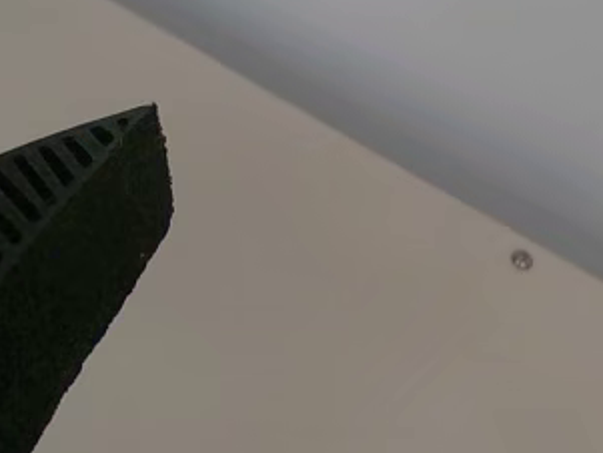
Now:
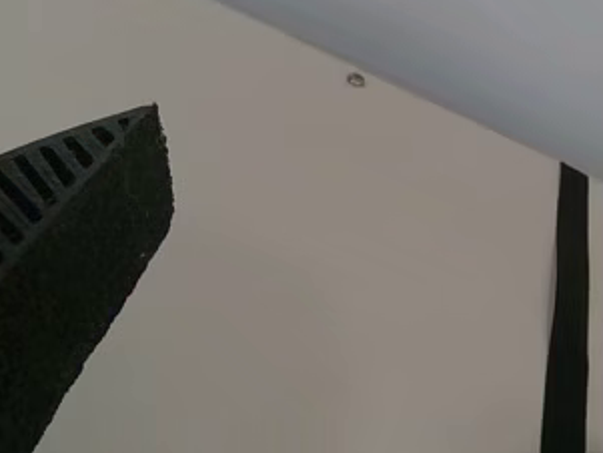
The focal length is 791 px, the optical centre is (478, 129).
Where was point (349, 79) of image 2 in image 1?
[514, 263]
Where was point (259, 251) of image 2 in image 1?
out of view
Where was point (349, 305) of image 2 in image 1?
out of view
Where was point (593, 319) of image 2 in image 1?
out of view
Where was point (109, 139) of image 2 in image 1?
on the gripper
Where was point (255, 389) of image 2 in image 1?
out of view
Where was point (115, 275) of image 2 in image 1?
on the gripper
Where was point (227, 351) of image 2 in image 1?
out of view
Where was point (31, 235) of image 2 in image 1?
on the gripper
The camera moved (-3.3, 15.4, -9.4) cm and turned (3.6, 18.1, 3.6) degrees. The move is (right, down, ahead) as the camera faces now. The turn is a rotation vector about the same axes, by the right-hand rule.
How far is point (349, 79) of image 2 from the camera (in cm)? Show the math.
Same point in image 1: (514, 263)
Lens distortion: small
Corrected for the turn = (514, 263) rotated by (-3.6, -18.1, -3.6) degrees = (268, 326)
Shift in y = 326 - 79 = 247 px
Pixels from centre = 326 - 129 = 197 px
Depth = (focal length · move down - pixels from centre · move ahead) / shift = (791 · 15.4 - 197 · (-9.4)) / 247 = (12181.4 - (-1851.8)) / 247 = 14033.2 / 247 = 56.8 cm
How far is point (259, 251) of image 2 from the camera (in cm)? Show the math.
Same point in image 1: out of view, so can't triangulate
Depth ≈ 40.0 cm
